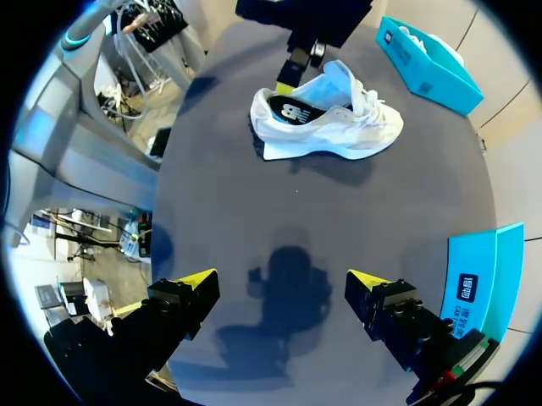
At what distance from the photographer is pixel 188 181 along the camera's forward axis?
319 millimetres

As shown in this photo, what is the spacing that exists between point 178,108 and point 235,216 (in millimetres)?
1692

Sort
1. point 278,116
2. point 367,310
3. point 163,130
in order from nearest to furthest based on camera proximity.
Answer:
point 367,310 → point 278,116 → point 163,130

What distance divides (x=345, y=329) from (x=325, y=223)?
19.9 centimetres

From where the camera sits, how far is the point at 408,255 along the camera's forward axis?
26.5 centimetres

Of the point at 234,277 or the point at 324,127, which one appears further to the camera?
the point at 234,277

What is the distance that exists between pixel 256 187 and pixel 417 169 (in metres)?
0.336

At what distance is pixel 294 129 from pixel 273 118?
3.3 cm

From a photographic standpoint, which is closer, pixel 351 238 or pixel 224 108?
pixel 351 238

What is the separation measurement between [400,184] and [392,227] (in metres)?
0.087

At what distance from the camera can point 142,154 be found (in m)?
0.559

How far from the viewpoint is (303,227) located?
289 mm

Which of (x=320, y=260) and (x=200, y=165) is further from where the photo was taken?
(x=200, y=165)

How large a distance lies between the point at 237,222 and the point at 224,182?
0.080 metres

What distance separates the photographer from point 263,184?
1.007ft

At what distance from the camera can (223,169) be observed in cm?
31.8

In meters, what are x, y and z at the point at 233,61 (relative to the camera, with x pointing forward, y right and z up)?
(0.389, -0.151, 0.447)

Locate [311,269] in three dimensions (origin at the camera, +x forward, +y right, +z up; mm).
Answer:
(276, 46, -100)

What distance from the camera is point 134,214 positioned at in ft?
2.466

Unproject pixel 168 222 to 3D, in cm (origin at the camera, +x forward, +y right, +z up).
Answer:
(30.6, -23.2, -3.0)

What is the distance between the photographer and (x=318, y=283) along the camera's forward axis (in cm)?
27.0

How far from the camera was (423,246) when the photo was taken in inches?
10.41

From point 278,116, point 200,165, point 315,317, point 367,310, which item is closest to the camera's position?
point 367,310
